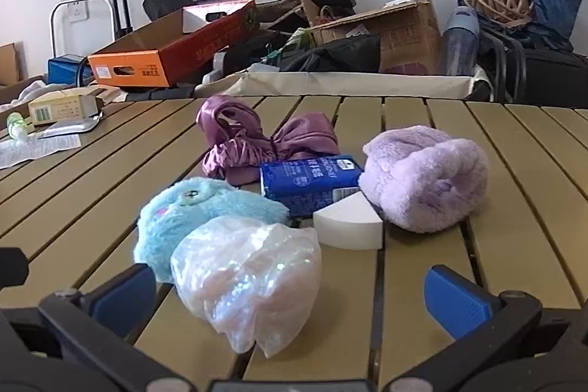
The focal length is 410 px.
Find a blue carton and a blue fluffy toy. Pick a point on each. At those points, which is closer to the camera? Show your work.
Blue carton: pixel (310, 184), depth ≈ 28.3 cm
Blue fluffy toy: pixel (190, 202), depth ≈ 24.0 cm
Depths: 24.0 < 28.3
Closer to the camera: blue fluffy toy
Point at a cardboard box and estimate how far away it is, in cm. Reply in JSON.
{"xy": [156, 56], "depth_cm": 67.8}
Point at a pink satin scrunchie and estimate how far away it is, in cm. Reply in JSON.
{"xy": [230, 124], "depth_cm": 32.8}
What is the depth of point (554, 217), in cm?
26.4
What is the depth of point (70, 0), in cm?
119.9
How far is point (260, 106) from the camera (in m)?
0.587
